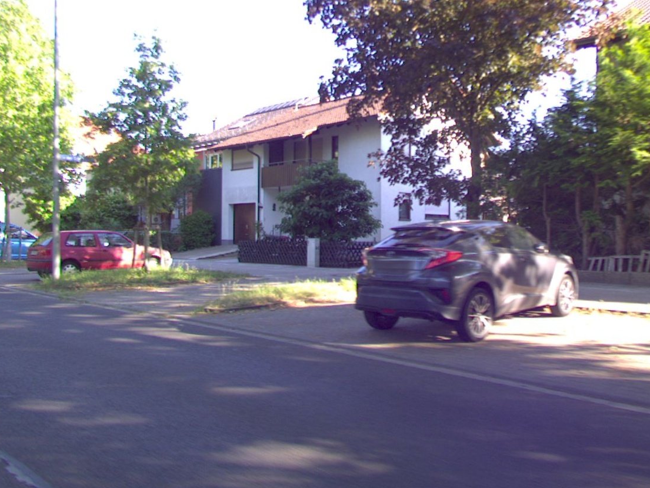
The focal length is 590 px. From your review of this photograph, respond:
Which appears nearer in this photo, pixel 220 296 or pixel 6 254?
pixel 220 296

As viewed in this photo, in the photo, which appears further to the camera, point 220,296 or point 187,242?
point 187,242

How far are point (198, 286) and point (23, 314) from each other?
180 inches

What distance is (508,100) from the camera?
16303mm

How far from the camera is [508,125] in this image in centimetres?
1629

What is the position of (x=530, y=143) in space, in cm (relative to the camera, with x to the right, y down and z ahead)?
(542, -256, 1487)

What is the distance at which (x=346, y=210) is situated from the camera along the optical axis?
924 inches

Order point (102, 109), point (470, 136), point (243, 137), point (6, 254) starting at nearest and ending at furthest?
point (102, 109), point (470, 136), point (6, 254), point (243, 137)

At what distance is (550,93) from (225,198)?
68.8 feet

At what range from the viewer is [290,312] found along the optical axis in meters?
10.5

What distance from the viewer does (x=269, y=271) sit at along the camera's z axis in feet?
65.5

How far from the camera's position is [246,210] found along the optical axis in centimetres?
3122

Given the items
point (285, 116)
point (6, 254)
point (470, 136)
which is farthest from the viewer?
point (285, 116)

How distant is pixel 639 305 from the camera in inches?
371

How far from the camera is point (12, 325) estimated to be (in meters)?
10.1

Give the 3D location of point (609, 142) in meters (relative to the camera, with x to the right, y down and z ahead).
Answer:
(6.56, -2.26, 12.82)

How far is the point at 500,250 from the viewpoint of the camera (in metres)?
7.69

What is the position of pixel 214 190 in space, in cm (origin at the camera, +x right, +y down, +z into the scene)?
(-592, -286, 3296)

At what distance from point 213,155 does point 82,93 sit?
9.50m

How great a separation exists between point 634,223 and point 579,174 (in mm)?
2545

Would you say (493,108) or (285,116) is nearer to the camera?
(493,108)

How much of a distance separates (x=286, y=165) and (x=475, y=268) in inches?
939

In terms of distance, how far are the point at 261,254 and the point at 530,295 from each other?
641 inches
